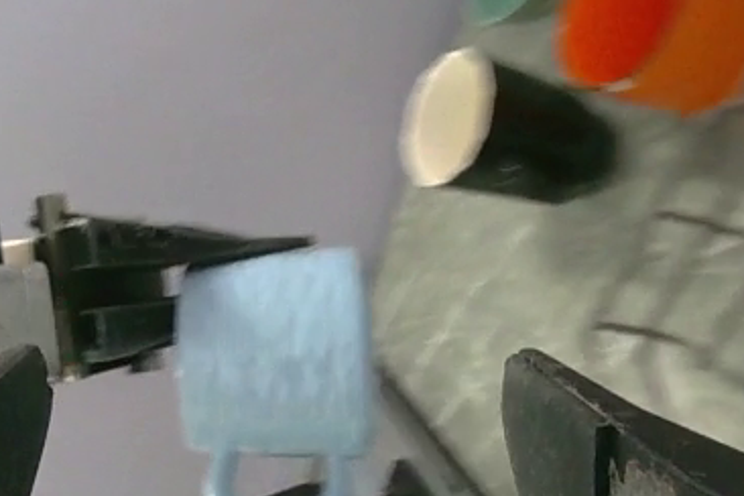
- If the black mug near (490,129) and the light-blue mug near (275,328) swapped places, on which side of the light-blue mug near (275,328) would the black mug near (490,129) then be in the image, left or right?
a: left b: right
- a
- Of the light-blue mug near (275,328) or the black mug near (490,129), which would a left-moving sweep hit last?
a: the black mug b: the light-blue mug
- b
